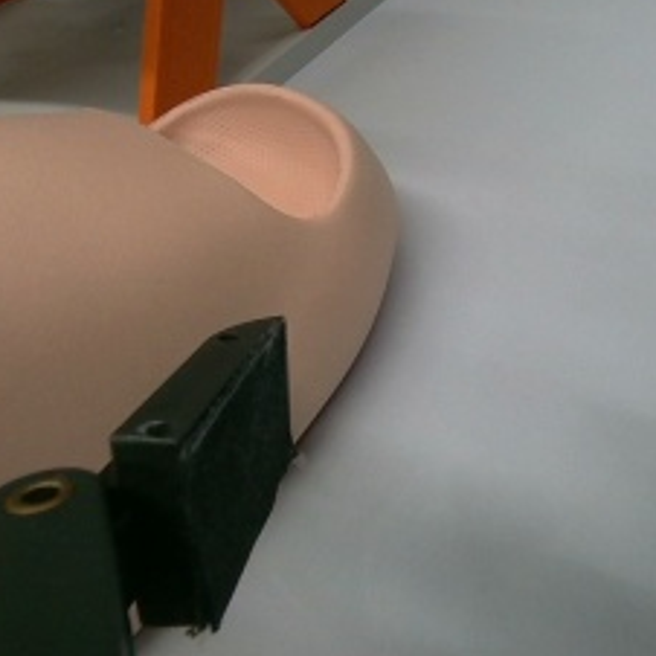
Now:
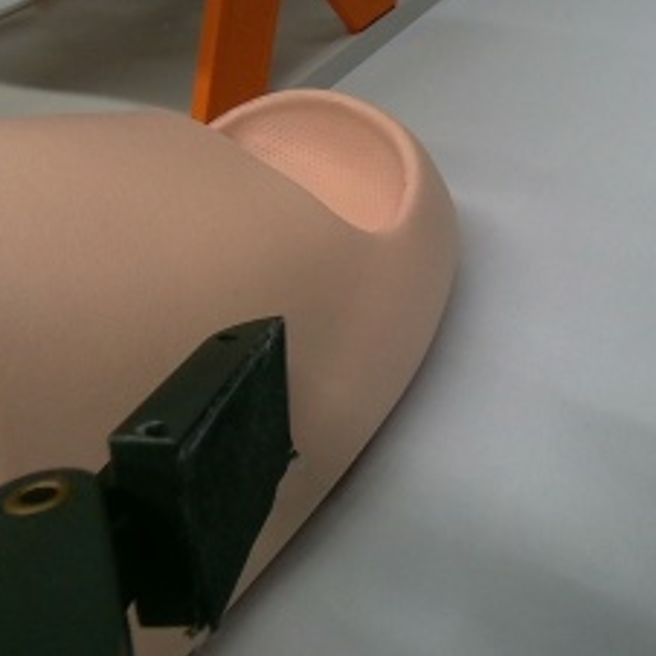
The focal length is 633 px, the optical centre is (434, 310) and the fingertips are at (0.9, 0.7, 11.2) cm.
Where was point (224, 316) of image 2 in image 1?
[148, 307]
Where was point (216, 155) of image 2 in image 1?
[146, 151]
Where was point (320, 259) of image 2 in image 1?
[251, 248]
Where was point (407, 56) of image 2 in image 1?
[360, 49]
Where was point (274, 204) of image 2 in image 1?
[204, 197]
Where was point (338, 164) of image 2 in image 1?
[279, 156]
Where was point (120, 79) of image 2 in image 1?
[71, 86]
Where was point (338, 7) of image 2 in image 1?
[286, 4]
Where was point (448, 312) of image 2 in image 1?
[389, 295]
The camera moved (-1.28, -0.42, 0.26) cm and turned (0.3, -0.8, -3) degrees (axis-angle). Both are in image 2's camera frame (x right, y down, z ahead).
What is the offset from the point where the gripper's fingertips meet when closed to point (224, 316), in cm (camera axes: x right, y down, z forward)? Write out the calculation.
Match in image 1: (148, 307)
Lens distortion: small
Without the rotation = (148, 307) rotated by (-0.3, 0.8, 3) degrees = (159, 296)
Shift in x = 159 - 224 = -65 px
Pixels from centre = 159 - 434 = -275 px
Depth = (focal length × move right - pixels from centre × move ahead) / shift = (633 × (-1.28) - (-275) × 0.26) / (-65) = (-810.24 - (-71.5)) / (-65) = -738.74 / (-65) = 11.4 cm
Right of the camera = (x - centre x) × depth / focal length = (224 - 434) × 11.4 / 633 = -3.8 cm
Down from the camera = (y - centre y) × depth / focal length = (316 - 310) × 11.4 / 633 = 0.1 cm
Offset = (right, down, depth) - fingertips = (-3.8, 0.1, 11.4) - (0.9, 0.7, 11.2) = (-4.7, -0.6, 0.2) cm
Between the fingers? maybe
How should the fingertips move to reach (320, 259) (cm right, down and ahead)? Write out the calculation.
Match in image 1: (251, 248)
Lens distortion: small
Without the rotation = (251, 248) rotated by (-0.3, 0.8, 3) degrees = (264, 242)
Shift in x = 264 - 320 = -56 px
Pixels from centre = 264 - 434 = -170 px
Depth = (focal length × move right - pixels from centre × move ahead) / shift = (633 × (-1.28) - (-170) × 0.26) / (-56) = (-810.24 - (-44.2)) / (-56) = -766.04 / (-56) = 13.7 cm
Right of the camera = (x - centre x) × depth / focal length = (320 - 434) × 13.7 / 633 = -2.5 cm
Down from the camera = (y - centre y) × depth / focal length = (259 - 310) × 13.7 / 633 = -1.1 cm
Offset = (right, down, depth) - fingertips = (-2.5, -1.1, 13.7) - (0.9, 0.7, 11.2) = (-3.4, -1.8, 2.5) cm
Between the fingers? no
